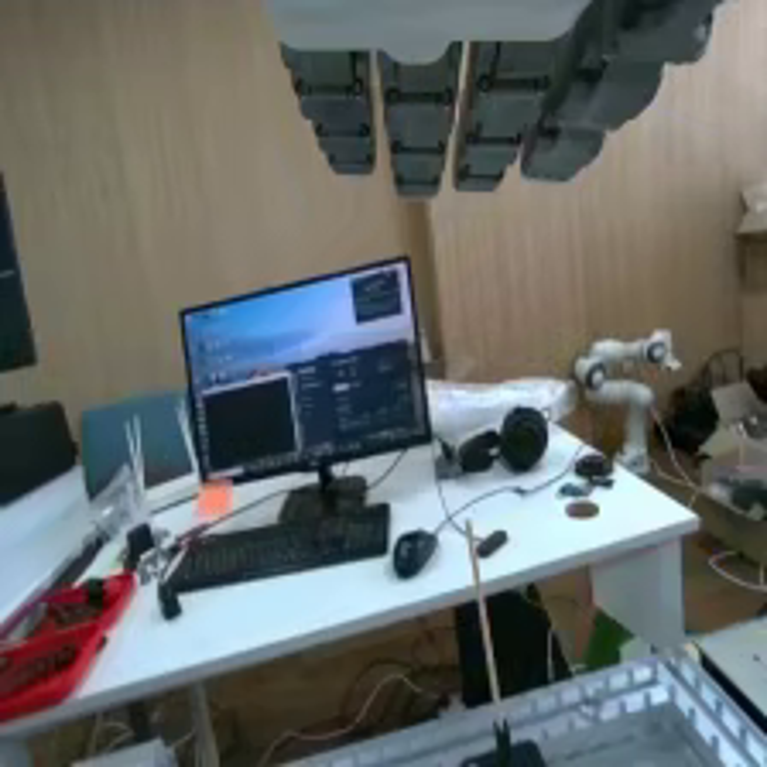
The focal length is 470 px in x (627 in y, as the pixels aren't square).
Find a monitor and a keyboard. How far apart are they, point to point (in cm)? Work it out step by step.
Monitor: pixel (316, 374), depth ≈ 105.9 cm
Keyboard: pixel (289, 546), depth ≈ 92.6 cm
Gap in the image plane ≈ 25.9 cm
Depth gap = 105.9 - 92.6 = 13.3 cm
Total distance = sqrt(gap in the image plane^2 + depth gap^2) = sqrt(25.9^2 + 13.3^2) = 29.1 cm
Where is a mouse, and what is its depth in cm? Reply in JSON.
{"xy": [412, 549], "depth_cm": 79.7}
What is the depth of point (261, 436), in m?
1.067
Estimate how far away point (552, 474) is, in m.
0.997
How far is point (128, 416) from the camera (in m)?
2.466
